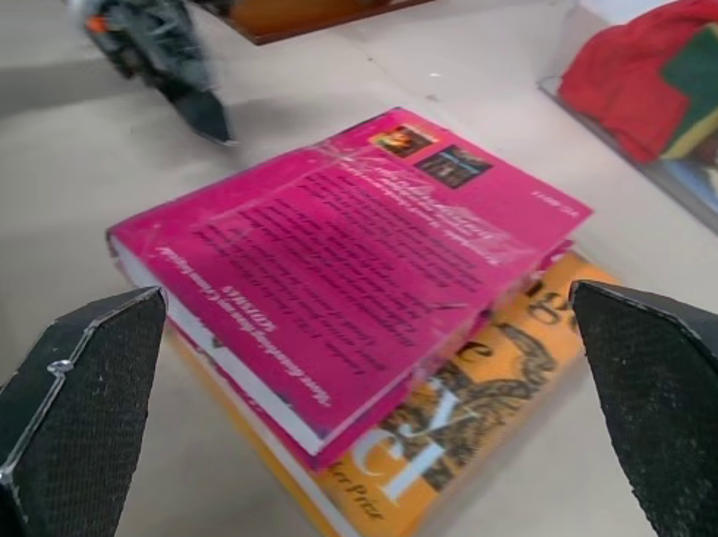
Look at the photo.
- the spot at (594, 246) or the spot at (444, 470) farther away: The spot at (594, 246).
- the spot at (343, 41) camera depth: 0.550 m.
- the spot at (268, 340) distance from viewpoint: 0.253 m.
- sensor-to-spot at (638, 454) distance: 0.086 m.
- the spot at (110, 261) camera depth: 0.334 m.
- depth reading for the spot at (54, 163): 0.373 m.
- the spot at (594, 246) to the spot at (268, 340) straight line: 0.272 m.
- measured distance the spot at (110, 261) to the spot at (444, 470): 0.221 m.
